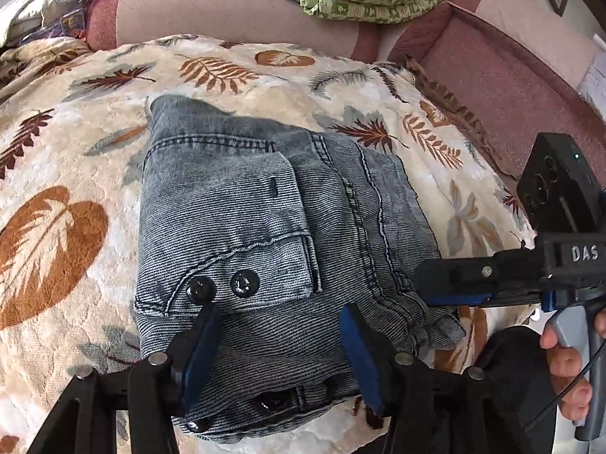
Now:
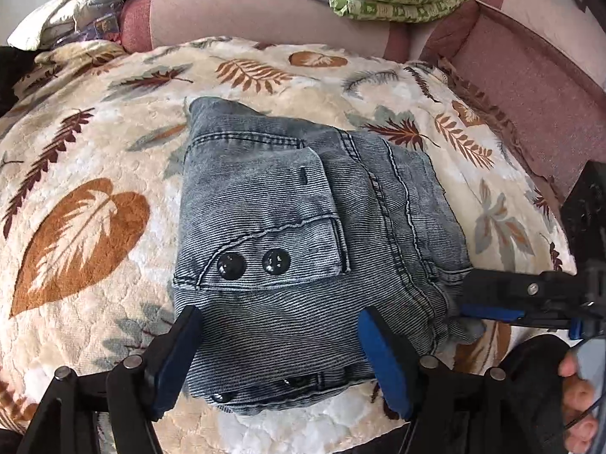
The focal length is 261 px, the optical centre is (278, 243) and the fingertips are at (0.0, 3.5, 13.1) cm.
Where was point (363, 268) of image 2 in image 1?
[335, 285]
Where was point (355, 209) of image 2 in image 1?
[328, 222]
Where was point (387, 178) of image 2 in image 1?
[359, 183]
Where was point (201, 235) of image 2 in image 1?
[165, 257]
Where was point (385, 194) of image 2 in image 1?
[358, 201]
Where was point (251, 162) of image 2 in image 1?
[216, 171]
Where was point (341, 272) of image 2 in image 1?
[311, 293]
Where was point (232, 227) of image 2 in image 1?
[199, 249]
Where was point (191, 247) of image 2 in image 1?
[155, 270]
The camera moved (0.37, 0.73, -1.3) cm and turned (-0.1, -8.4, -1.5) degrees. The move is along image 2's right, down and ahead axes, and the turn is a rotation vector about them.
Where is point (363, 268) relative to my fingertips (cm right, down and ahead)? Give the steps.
Same point in image 1: (335, 285)
Lens distortion: too large to triangulate
Estimated depth ≈ 13.7 cm
Right of the camera ≈ 4.7 cm
Down from the camera ≈ 1.4 cm
From the fingertips = (right, down, depth) - fingertips = (4.7, 1.4, 13.7) - (0.0, 3.5, 13.1) = (4.7, -2.1, 0.6) cm
Is that point where the fingertips would close? no
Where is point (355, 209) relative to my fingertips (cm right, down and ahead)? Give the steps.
Same point in image 1: (328, 222)
Lens distortion: too large to triangulate
Estimated depth ≈ 15.0 cm
Right of the camera ≈ 4.6 cm
Down from the camera ≈ -2.0 cm
From the fingertips = (right, down, depth) - fingertips = (4.6, -2.0, 15.0) - (0.0, 3.5, 13.1) = (4.6, -5.5, 1.9) cm
Is that point where the fingertips would close? no
